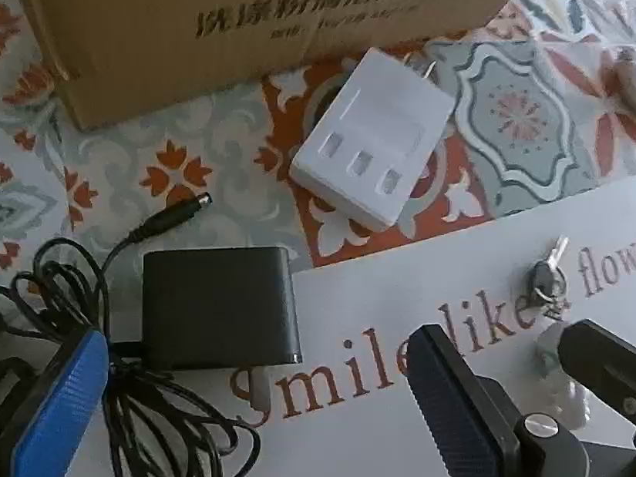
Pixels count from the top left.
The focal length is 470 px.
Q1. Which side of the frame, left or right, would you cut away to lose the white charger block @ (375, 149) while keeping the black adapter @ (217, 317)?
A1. right

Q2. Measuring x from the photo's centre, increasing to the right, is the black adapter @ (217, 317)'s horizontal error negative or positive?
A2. negative

